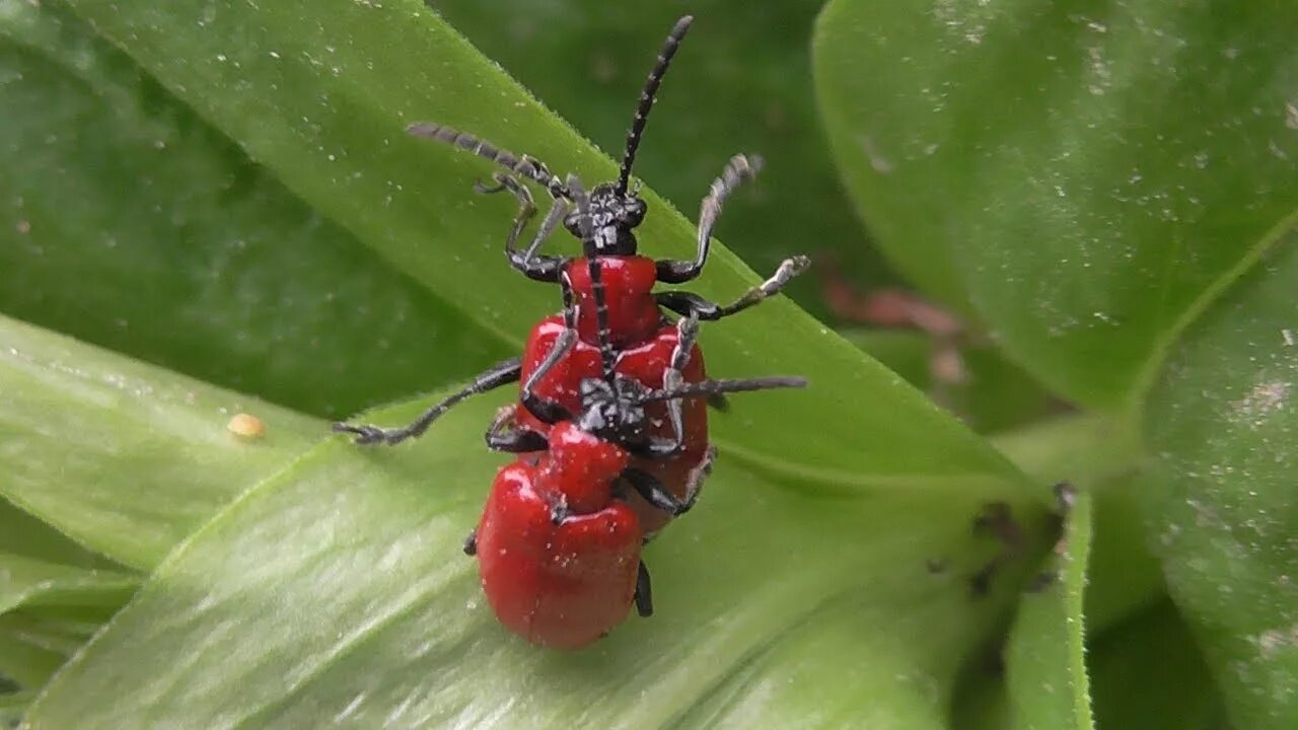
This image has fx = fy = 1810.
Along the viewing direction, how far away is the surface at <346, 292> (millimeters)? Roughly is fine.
Close to 38 millimetres.
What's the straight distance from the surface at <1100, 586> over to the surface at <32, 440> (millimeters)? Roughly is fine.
Best guess: 21 millimetres.
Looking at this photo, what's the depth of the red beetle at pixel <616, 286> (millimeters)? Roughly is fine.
Depth: 36 millimetres.
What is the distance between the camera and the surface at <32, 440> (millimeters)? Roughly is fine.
Roughly 33 millimetres.
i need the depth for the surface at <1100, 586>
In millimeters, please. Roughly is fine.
About 37 millimetres from the camera.
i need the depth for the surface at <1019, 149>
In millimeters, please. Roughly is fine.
I'd say 34 millimetres.
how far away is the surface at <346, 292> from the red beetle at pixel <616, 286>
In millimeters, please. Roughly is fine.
roughly 6 millimetres
